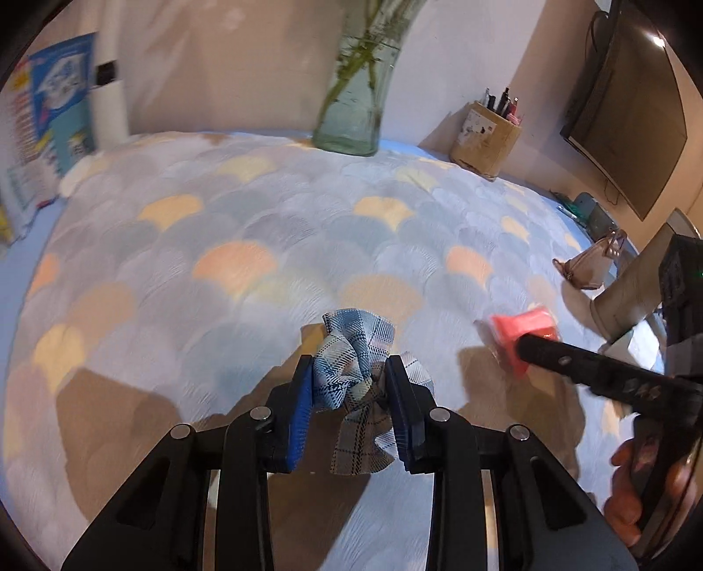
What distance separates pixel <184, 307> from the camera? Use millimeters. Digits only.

138

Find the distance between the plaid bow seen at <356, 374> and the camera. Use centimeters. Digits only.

11.0

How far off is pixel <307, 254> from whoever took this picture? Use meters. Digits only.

0.186

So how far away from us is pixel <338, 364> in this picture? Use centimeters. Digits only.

11.1

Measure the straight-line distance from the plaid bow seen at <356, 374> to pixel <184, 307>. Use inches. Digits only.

4.2

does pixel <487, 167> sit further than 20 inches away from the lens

no

